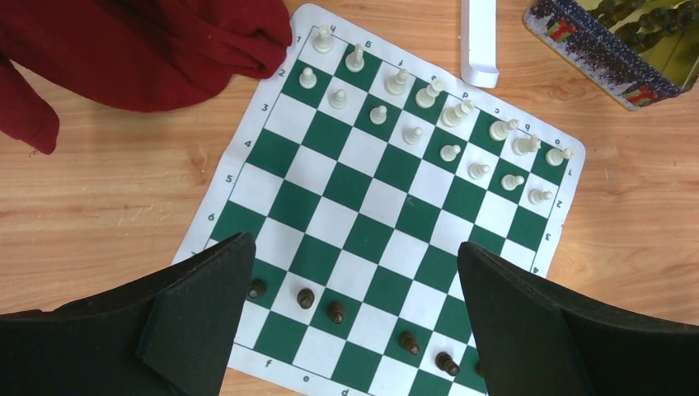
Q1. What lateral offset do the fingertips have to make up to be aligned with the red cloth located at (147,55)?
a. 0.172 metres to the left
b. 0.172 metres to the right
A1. a

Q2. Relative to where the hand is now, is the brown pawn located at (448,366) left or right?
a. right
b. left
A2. a

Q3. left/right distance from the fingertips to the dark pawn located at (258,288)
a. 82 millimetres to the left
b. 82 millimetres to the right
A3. a

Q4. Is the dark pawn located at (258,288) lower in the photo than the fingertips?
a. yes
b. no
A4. a

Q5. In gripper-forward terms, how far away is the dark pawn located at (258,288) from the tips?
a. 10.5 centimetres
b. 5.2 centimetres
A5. b

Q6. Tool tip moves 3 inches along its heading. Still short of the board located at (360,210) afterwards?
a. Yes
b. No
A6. a

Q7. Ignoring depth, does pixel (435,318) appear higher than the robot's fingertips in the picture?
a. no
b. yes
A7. a

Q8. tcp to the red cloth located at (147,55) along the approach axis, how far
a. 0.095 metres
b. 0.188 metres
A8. b

